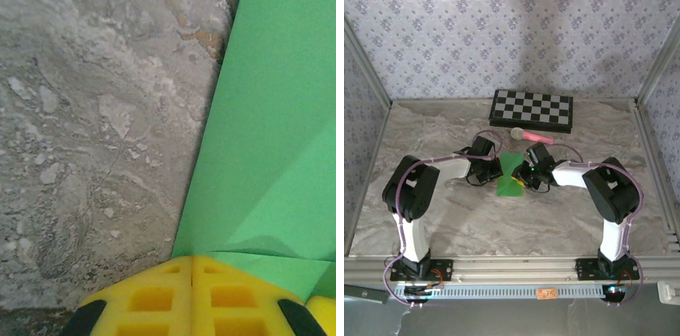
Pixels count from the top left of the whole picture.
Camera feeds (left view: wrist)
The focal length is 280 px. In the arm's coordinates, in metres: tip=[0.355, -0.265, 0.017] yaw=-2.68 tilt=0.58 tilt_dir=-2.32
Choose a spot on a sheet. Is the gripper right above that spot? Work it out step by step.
Sheet: at (295, 140)
Spot straight below the gripper: (189, 271)
Offset right in the image: about 0.045 m
Offset up in the image: about 0.041 m
Image right, in the arm's axes = (cos(yaw), sin(yaw)) = (cos(-2.68), sin(-2.68)) = (-0.895, -0.445)
Image up, in the arm's axes = (-sin(yaw), cos(yaw)) = (0.445, -0.895)
Move = offset right * image right + offset up * image up = 0.045 * (-0.895, -0.445) + 0.041 * (0.445, -0.895) = (-0.022, -0.057) m
New position = tip + move = (0.355, -0.265) + (-0.022, -0.057) = (0.333, -0.322) m
Length of the move = sqrt((-0.022)^2 + (-0.057)^2) = 0.061 m
Lined up (within 0.02 m)? 0.061 >= 0.02, so no
